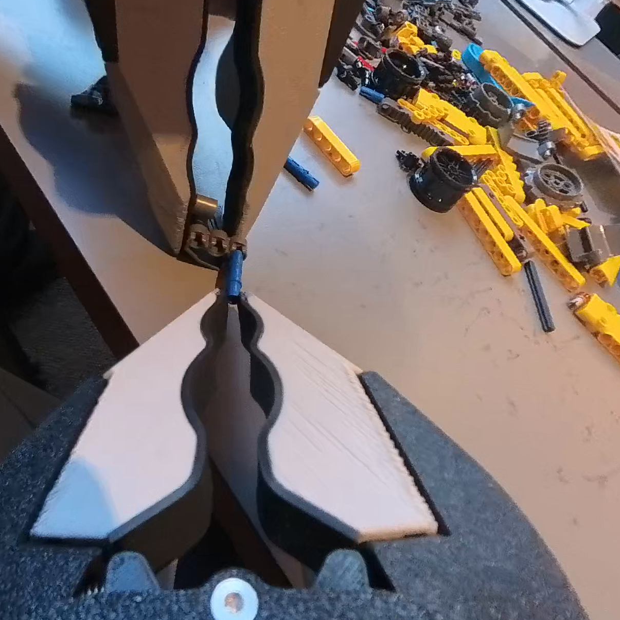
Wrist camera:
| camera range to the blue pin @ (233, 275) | 14.9 centimetres |
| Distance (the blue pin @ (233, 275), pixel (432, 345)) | 10.3 centimetres |
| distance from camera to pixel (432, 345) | 20.3 centimetres |
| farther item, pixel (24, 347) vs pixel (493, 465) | pixel (24, 347) |
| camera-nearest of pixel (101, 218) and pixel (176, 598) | pixel (176, 598) |
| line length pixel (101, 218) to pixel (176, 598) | 14.1 centimetres |
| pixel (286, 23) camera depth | 13.1 centimetres |
